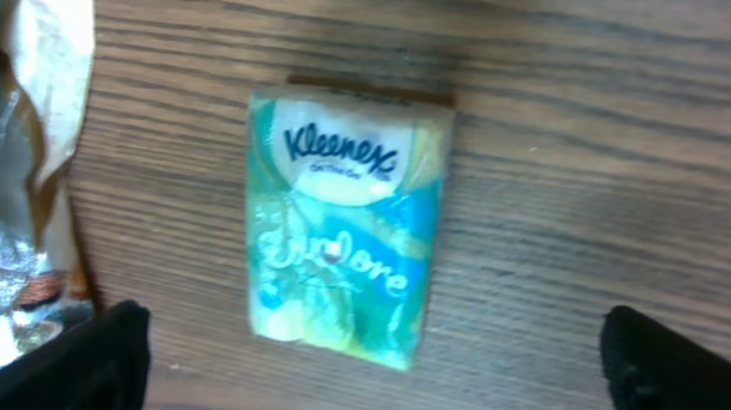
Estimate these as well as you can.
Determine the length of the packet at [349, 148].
0.074 m
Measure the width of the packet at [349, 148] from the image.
0.051 m
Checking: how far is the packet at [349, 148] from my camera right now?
0.112 m
